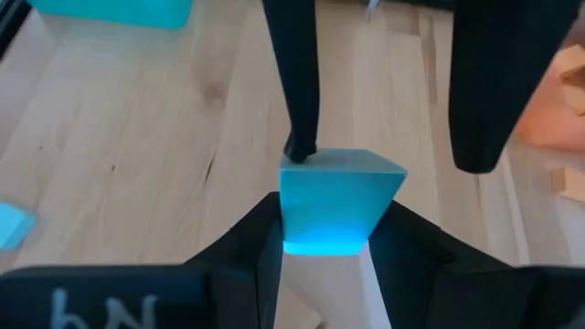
Q: What distance separates the mint green block at (340, 206) from the camera? Use cm.
A: About 8.3 cm.
Q: How much more distant from the viewpoint is point (254, 40) than point (247, 133)? Use cm.
A: About 5.5 cm.
Q: Give me the range from the camera to point (129, 167). Use cm.
A: About 28.1 cm.
Q: Looking at this photo, what's the depth of point (473, 159)? Use cm.
A: About 7.7 cm.
